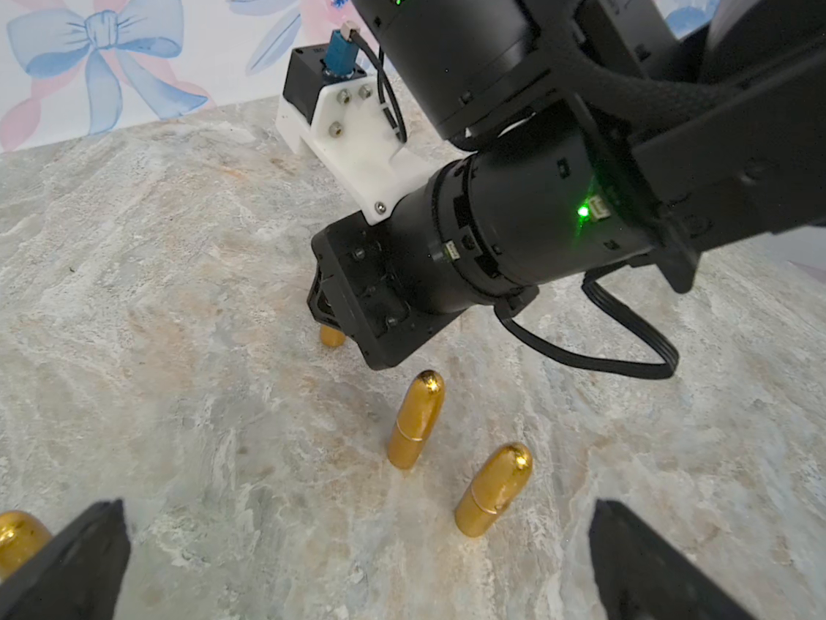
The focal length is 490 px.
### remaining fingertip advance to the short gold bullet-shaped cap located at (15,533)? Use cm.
roughly 4.6 cm

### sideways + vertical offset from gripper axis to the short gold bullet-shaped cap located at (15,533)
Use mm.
left 119 mm; down 73 mm

